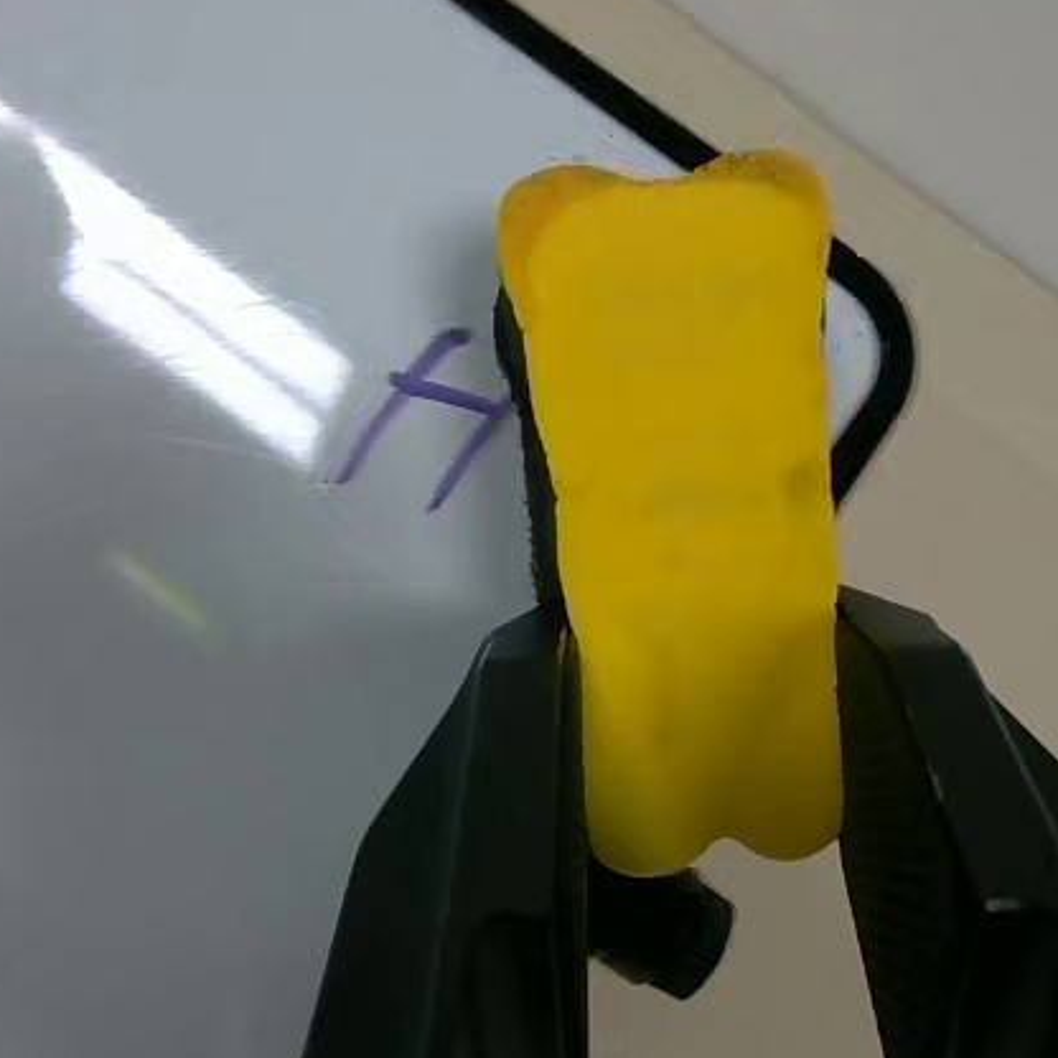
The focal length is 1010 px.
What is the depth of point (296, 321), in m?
0.126
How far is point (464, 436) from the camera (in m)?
0.130
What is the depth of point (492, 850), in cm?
6.8
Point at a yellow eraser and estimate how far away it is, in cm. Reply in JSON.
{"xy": [667, 298], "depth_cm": 9.4}
